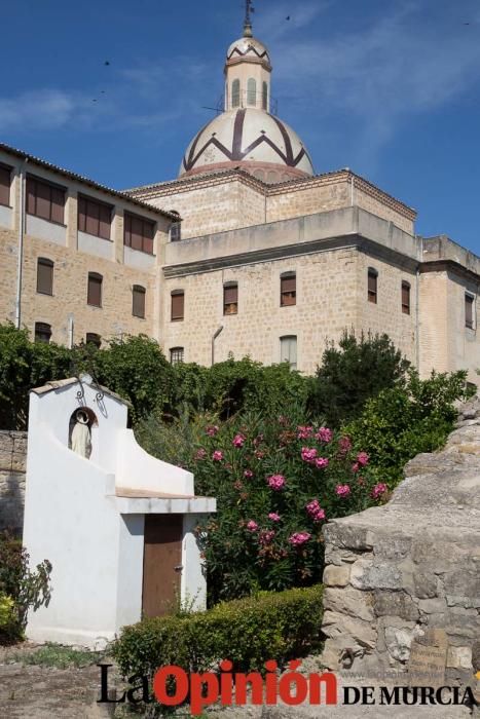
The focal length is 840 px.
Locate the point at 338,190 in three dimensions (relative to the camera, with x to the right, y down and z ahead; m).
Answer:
(4.23, -7.26, 36.09)

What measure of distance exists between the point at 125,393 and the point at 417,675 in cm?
1541

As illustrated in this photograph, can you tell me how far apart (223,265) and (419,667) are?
25752 millimetres

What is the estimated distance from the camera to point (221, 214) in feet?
118

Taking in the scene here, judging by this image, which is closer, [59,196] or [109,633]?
[109,633]

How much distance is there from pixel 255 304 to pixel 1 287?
8.99 m

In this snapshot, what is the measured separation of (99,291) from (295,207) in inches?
434

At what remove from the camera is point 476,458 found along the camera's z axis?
906cm

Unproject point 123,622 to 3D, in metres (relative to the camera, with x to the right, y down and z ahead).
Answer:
(-1.25, 2.83, 9.02)

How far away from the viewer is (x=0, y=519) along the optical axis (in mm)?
15133

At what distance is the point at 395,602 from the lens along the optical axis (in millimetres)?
6461

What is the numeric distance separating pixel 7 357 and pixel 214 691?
12475 mm

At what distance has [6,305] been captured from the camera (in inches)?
1037

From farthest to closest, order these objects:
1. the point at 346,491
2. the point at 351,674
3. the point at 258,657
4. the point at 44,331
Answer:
the point at 44,331 > the point at 346,491 > the point at 258,657 > the point at 351,674

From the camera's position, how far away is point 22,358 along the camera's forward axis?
18672 mm

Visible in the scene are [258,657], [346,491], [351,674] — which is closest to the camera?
[351,674]

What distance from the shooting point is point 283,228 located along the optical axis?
1178 inches

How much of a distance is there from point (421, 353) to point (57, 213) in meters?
14.2

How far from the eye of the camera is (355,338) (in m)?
25.4

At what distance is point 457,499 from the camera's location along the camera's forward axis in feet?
25.0

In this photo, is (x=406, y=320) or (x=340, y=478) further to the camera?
(x=406, y=320)

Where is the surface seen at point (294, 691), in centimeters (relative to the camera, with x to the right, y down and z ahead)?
(43, 264, 667)

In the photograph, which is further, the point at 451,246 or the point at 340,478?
the point at 451,246
